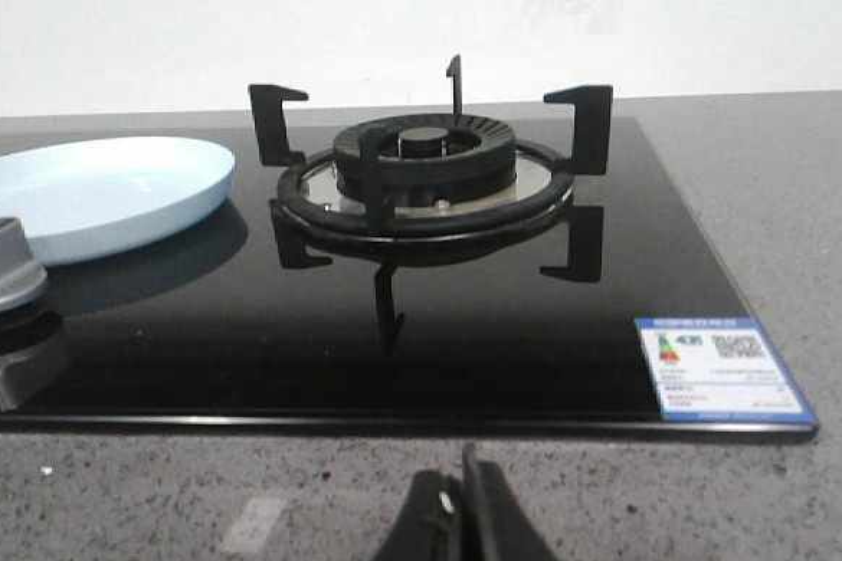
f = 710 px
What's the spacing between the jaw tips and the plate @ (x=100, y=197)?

approximately 0.410m

